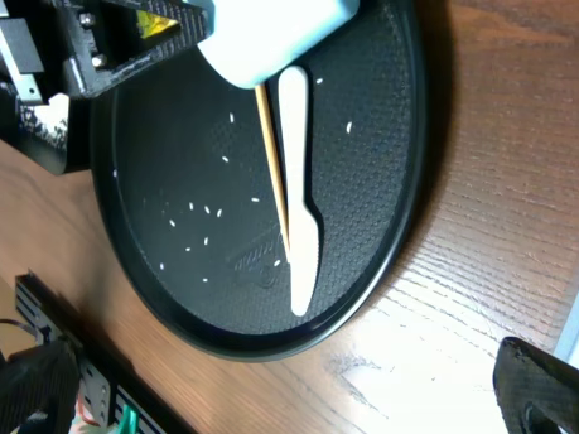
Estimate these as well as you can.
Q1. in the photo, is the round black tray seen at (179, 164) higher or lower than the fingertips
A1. Higher

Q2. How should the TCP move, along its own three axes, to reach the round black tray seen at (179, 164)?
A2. Left by 98 mm; down by 33 mm; forward by 286 mm

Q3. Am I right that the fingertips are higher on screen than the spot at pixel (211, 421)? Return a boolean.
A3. True

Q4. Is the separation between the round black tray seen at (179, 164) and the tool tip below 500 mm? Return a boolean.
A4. True

